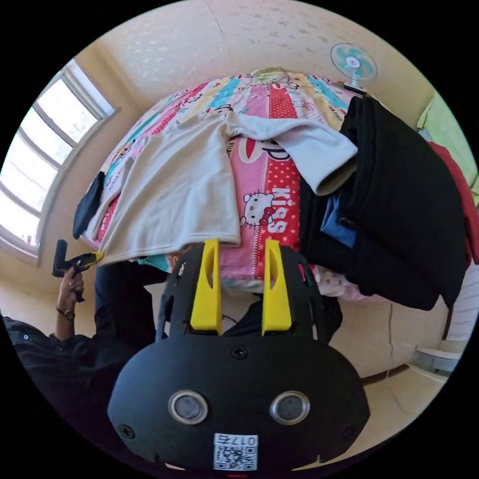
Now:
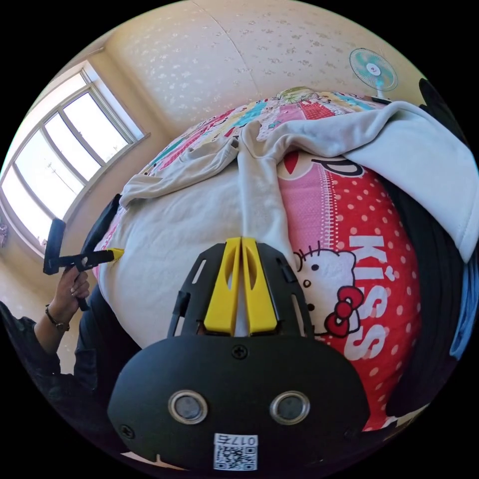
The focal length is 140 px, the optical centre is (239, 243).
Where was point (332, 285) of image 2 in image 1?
[261, 207]
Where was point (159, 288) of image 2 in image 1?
[180, 221]
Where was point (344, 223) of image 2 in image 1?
[269, 184]
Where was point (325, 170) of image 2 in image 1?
[268, 157]
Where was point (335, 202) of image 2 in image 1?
[268, 174]
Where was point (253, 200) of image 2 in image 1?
[227, 174]
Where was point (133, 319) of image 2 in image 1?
[162, 245]
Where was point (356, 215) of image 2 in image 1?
[276, 180]
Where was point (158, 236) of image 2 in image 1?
[169, 196]
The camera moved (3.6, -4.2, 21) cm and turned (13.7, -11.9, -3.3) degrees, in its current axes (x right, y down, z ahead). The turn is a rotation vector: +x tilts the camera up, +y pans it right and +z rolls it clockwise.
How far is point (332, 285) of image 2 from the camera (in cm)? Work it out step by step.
Match in image 1: (261, 207)
Lens distortion: too large to triangulate
Estimated depth ≈ 10.9 cm
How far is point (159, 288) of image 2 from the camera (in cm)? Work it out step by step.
Match in image 1: (180, 221)
Lens distortion: too large to triangulate
Estimated depth ≈ 18.4 cm
